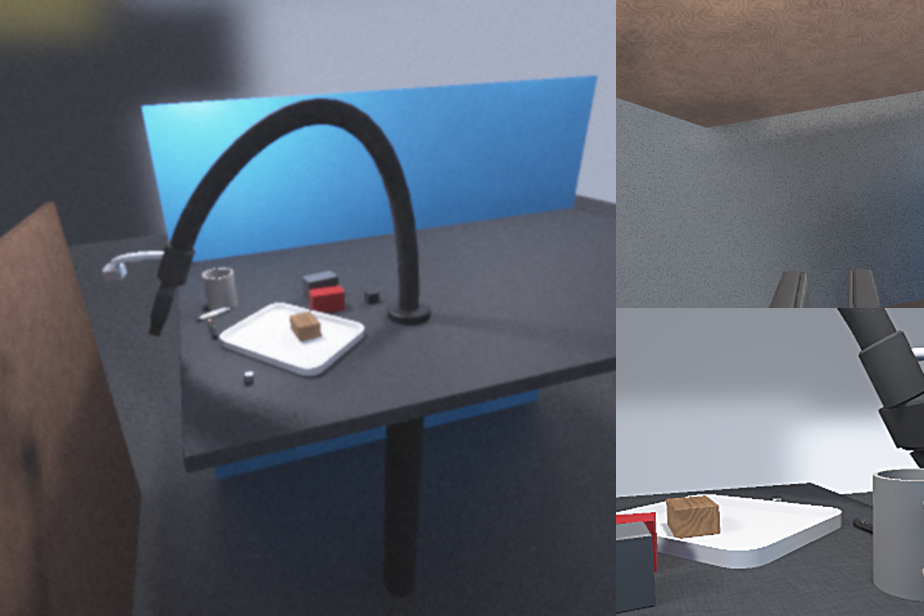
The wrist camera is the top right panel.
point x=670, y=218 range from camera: 1.104 m
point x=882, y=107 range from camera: 0.985 m
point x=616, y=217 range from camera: 1.137 m
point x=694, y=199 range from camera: 1.092 m
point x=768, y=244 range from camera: 1.038 m
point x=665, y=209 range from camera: 1.108 m
